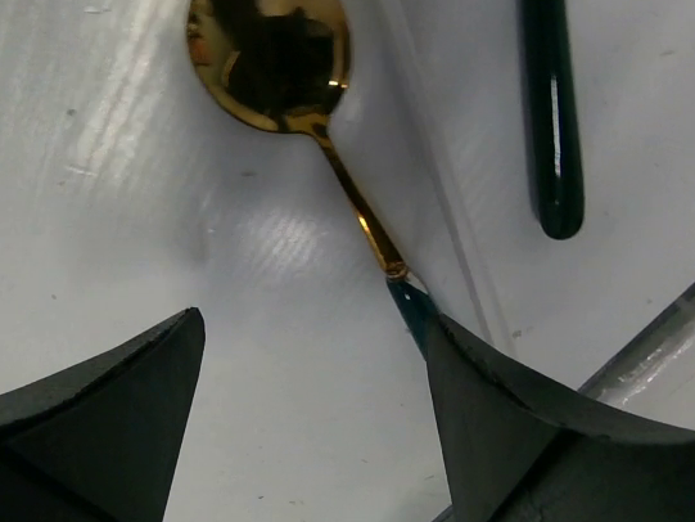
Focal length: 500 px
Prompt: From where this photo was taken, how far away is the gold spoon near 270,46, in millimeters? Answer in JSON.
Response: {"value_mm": 129}

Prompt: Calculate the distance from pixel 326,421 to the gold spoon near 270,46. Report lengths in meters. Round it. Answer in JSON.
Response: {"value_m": 0.15}

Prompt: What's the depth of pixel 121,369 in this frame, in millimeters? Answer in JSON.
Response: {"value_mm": 95}

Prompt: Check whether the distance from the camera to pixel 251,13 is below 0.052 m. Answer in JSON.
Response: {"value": false}

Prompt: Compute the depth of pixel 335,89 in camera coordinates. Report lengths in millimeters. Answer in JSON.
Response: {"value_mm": 137}

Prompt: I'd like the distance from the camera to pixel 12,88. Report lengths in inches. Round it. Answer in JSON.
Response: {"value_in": 5}

